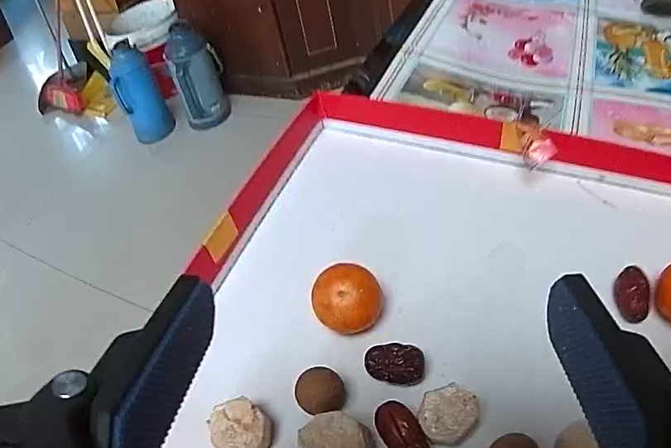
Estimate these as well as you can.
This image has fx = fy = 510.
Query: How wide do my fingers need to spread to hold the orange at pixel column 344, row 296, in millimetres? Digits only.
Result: 32
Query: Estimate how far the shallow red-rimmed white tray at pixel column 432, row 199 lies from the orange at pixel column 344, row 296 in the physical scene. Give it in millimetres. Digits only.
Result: 96
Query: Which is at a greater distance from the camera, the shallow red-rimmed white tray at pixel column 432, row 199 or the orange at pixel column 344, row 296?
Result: shallow red-rimmed white tray
